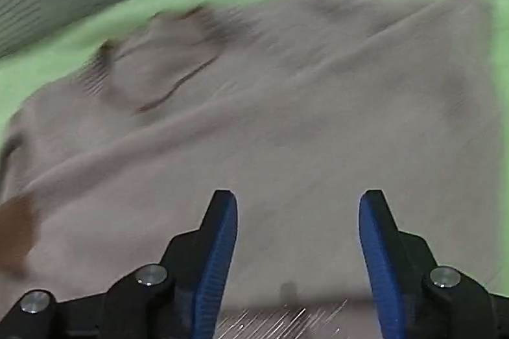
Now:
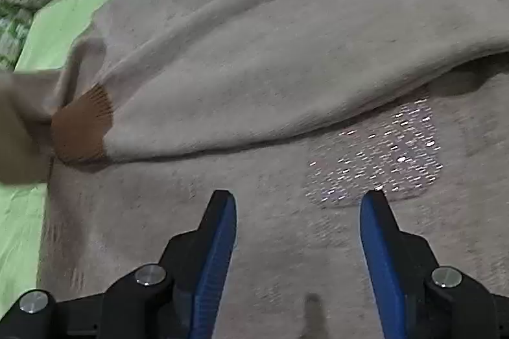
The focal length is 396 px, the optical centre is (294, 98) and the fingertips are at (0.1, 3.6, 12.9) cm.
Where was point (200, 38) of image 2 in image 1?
[116, 173]
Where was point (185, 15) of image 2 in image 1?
[104, 142]
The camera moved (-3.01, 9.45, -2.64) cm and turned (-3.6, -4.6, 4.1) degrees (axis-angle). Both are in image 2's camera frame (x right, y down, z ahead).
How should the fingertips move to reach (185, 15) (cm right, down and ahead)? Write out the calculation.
Same point in image 1: (104, 142)
Lens distortion: noticeable, but triangulation still works here
With the camera's turn undone = (104, 142) rotated by (3.6, 4.6, -4.1) degrees = (145, 128)
Disparity in y = 128 − 15 = 113 px
Pixels from centre = 128 − 98 = 30 px
Depth = (focal length × move down − pixels from centre × move ahead) ÷ disparity = (396 × 9.45 − 30 × (-2.64)) ÷ 113 = (3742.2 − (-79.2)) ÷ 113 = 3821.4 ÷ 113 = 33.8 cm
Right of the camera ≈ -9.7 cm
Down from the camera ≈ -7.4 cm
Offset = (right, down, depth) − fingertips = (-9.7, -7.4, 33.8) − (0.1, 3.6, 12.9) = (-9.8, -11.0, 20.9) cm
Between the fingers? no
